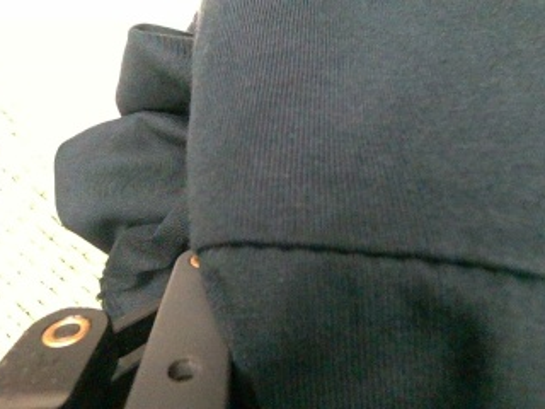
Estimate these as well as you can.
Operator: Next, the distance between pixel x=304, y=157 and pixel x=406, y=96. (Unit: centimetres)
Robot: 2.3
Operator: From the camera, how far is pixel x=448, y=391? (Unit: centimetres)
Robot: 5.7
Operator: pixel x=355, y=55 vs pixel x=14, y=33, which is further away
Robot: pixel x=14, y=33
